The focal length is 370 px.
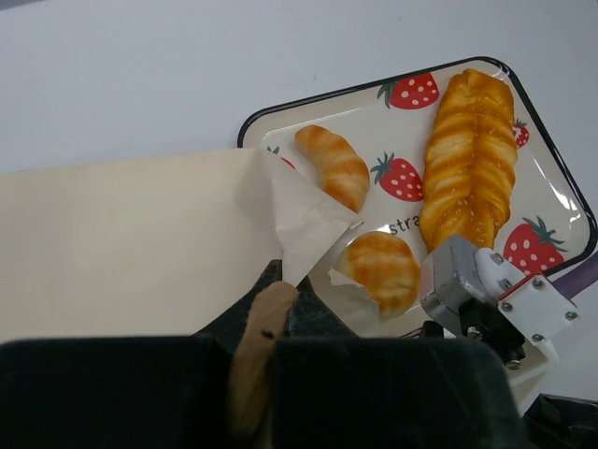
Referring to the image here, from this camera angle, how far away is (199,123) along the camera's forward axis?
379 millimetres

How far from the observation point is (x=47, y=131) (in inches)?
13.90

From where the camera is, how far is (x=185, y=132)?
1.228 feet

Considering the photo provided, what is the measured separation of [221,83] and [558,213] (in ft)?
1.334

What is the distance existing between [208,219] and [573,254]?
0.391m

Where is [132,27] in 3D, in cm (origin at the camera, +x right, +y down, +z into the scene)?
(-18.6, -22.2, 39.7)

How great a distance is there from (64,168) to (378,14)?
1.297ft

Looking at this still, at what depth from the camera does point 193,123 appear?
0.379 m

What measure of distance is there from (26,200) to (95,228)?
0.066 metres

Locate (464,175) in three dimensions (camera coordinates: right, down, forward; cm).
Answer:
(16.8, -5.6, 37.4)

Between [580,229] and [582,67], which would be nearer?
[580,229]

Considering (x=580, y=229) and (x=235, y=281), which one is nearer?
(x=235, y=281)

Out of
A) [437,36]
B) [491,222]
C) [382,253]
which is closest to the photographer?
[382,253]

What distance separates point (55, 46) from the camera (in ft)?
1.240

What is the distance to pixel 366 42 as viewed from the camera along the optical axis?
43.8cm

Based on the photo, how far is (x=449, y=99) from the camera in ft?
1.315

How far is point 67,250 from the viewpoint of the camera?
0.300 metres
